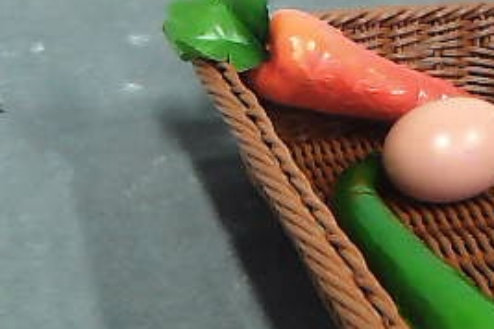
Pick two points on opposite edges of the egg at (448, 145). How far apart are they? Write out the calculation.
Real span ≈ 4.4 cm
Opposite edges: (437, 100), (461, 199)
Span in pixels = √((461 − 437)² + (199 − 100)²) = 102 px
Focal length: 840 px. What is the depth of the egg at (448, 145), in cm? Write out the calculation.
Depth = focal length × real span ÷ span in pixels = 840 × 4.4 ÷ 102 = 36.2 cm
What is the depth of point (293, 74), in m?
0.379
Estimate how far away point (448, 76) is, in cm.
44.4
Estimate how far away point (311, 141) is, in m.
0.428
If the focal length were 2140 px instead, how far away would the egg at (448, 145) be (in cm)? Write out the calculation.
Depth = focal length × real span ÷ span in pixels = 2140 × 4.4 ÷ 102 = 92.3 cm
